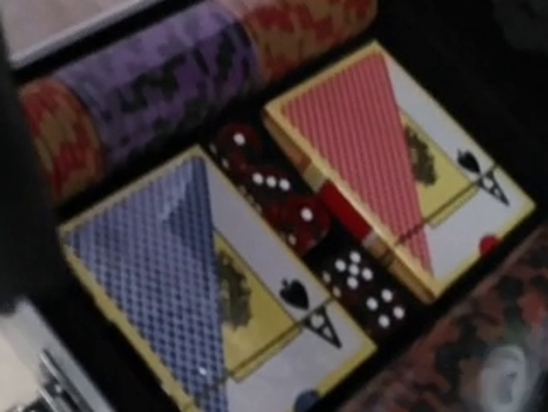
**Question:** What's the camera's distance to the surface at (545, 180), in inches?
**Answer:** About 13.0 inches

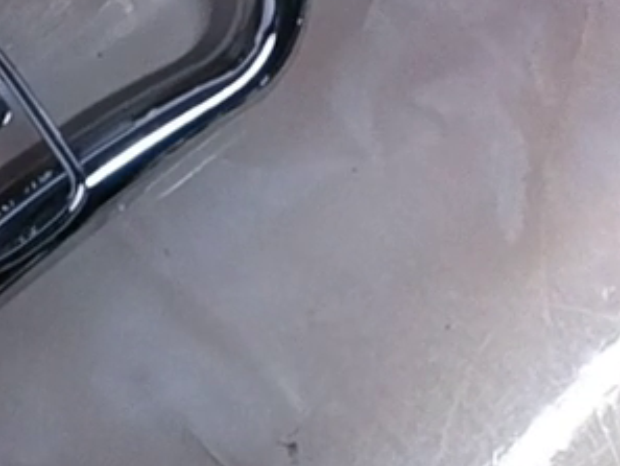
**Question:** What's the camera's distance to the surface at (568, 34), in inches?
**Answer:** About 4.6 inches

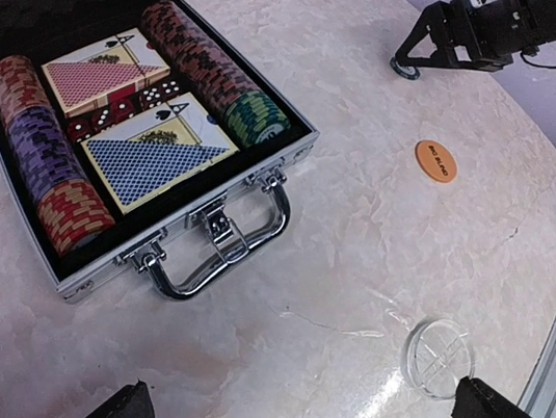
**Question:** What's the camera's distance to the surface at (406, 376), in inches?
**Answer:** About 9.0 inches

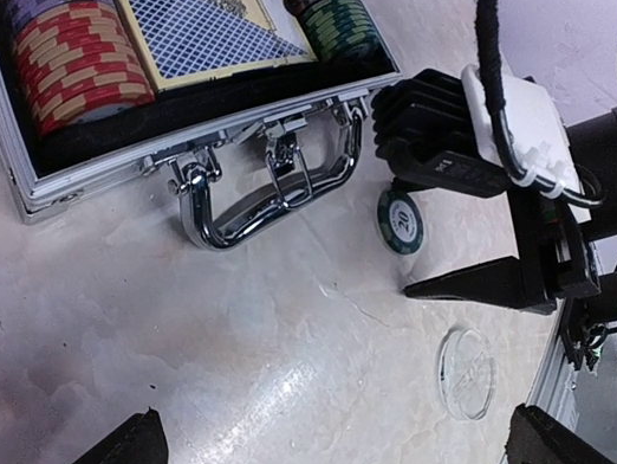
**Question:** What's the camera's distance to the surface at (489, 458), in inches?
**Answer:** About 9.9 inches

